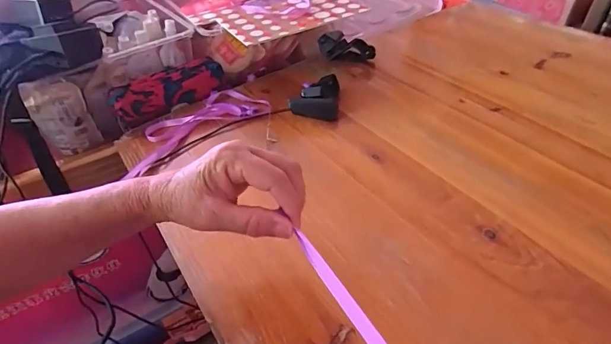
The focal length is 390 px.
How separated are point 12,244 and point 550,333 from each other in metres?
0.442

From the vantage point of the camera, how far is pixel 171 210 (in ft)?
0.970

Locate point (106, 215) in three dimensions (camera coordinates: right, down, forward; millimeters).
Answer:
(-158, 34, 308)

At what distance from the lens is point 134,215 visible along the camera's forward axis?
31.1 cm

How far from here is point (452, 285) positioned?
36.1 centimetres

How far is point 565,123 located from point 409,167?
24.4 centimetres

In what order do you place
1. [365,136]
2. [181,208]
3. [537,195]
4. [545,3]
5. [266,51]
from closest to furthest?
[181,208] < [537,195] < [365,136] < [266,51] < [545,3]

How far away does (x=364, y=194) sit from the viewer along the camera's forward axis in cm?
45.2

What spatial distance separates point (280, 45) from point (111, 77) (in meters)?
0.287

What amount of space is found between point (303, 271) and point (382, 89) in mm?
378

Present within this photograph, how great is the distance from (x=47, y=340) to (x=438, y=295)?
2.564 ft

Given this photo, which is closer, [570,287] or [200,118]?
[570,287]

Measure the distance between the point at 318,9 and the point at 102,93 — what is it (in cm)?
37.5

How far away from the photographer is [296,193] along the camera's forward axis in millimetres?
291

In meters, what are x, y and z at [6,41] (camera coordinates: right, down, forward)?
(-0.430, -0.188, 0.557)

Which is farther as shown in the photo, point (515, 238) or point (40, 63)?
point (40, 63)

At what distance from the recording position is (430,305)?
1.150ft

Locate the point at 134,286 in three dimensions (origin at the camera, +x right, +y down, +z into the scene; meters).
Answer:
(-0.349, 0.233, 0.792)

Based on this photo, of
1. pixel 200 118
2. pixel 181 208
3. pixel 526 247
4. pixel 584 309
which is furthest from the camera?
pixel 200 118

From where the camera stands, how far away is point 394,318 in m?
0.347

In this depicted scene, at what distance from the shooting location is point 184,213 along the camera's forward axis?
0.288 meters

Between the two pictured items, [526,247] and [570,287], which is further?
[526,247]

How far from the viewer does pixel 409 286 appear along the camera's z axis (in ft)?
1.191
